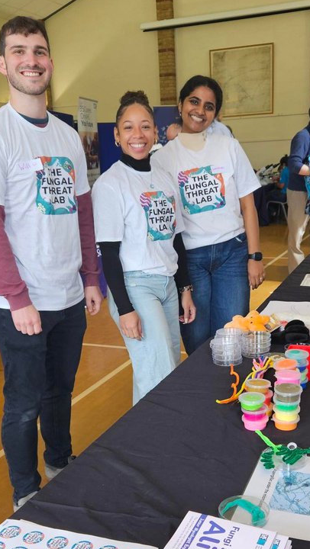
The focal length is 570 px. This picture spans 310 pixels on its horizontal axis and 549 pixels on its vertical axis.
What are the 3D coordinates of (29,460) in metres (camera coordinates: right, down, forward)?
(-0.39, 0.58, 1.73)

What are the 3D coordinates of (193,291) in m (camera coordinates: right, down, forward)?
(0.16, 0.07, 2.30)

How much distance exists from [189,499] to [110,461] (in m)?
0.20

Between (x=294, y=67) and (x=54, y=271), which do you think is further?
(x=294, y=67)

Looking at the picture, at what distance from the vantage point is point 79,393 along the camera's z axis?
2.98 meters

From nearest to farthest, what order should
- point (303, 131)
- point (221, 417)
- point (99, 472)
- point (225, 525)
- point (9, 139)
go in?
point (225, 525) → point (99, 472) → point (221, 417) → point (9, 139) → point (303, 131)

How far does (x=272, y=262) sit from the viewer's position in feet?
20.2

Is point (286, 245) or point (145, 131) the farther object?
point (286, 245)

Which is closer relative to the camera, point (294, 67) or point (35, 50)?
point (35, 50)

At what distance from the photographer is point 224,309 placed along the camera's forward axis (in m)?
2.35

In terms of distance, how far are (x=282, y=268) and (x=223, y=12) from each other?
6.16 meters

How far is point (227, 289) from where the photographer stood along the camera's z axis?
7.64ft

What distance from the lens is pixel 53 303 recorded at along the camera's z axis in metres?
1.71

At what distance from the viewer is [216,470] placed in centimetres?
105

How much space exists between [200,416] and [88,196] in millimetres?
936

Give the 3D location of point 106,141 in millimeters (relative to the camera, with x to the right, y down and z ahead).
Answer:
(-629, -1714, 7732)

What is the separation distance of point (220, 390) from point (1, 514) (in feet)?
3.44

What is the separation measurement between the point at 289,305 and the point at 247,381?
2.73ft

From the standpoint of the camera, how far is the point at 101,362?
11.3 ft

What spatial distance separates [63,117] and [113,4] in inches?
186

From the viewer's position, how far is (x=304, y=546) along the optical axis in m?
0.82

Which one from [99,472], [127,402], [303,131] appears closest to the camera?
[99,472]

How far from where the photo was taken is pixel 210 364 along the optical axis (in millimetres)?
1598
